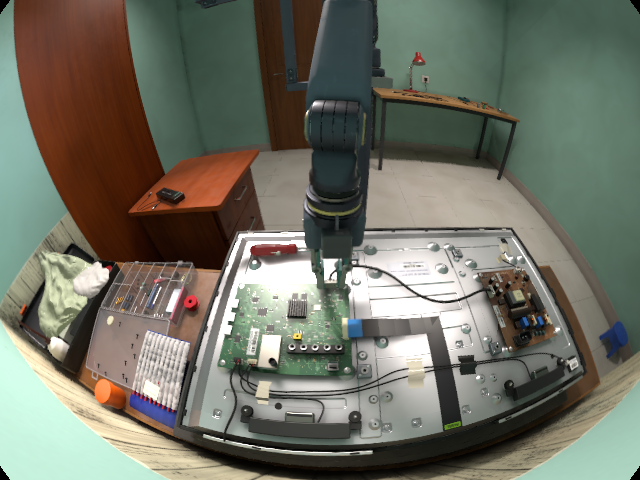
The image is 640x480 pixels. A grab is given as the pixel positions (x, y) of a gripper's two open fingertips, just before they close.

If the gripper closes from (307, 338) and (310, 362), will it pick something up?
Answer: Yes

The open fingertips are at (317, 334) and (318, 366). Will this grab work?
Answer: Yes

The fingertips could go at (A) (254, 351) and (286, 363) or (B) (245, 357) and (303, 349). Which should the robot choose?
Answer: A

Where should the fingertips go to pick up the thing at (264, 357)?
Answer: [[247, 351], [287, 370]]

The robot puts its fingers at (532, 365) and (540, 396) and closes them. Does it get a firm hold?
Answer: Yes

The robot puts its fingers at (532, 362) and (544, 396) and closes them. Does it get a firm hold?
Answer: Yes

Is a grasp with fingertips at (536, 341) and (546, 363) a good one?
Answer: No

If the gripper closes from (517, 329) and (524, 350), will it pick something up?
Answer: Yes

